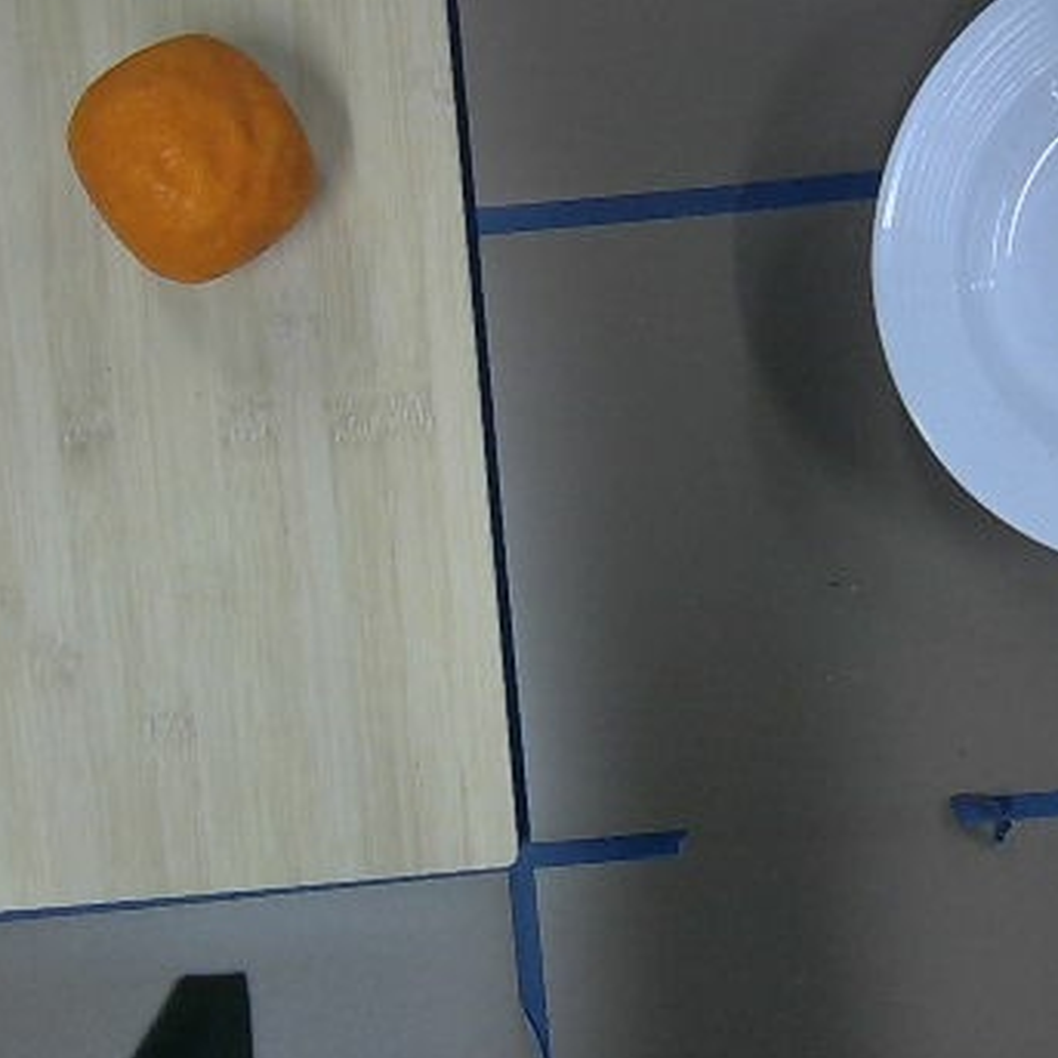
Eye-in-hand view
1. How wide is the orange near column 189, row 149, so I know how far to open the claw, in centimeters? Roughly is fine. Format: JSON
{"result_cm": 7}
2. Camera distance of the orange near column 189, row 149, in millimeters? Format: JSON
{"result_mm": 431}
